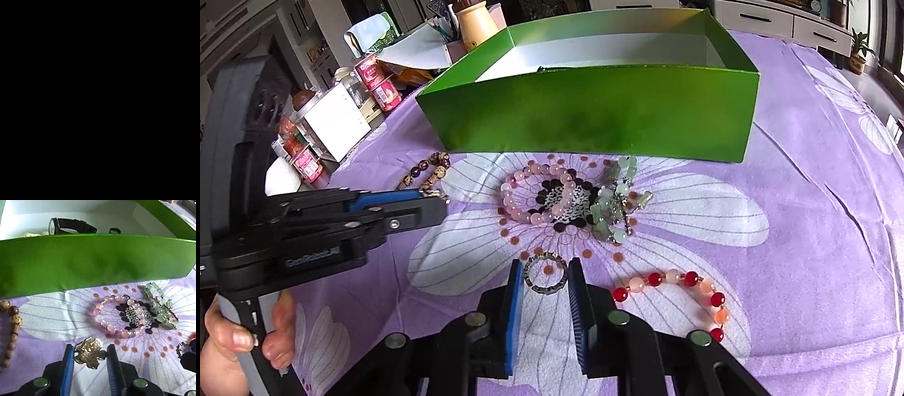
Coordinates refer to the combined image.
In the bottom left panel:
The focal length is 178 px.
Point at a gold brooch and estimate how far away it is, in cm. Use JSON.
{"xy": [89, 356], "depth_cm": 11.8}
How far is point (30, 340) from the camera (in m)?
0.155
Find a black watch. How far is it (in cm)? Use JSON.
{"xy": [72, 226], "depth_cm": 26.9}
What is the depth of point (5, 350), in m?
0.142
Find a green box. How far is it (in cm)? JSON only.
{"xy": [89, 265], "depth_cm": 17.6}
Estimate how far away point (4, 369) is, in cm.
13.2
